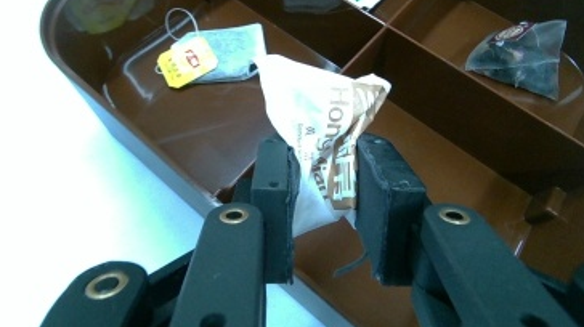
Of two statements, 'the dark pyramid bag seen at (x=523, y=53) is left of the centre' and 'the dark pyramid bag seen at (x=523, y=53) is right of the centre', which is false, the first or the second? The first.
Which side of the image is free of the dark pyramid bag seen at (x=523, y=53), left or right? Left.
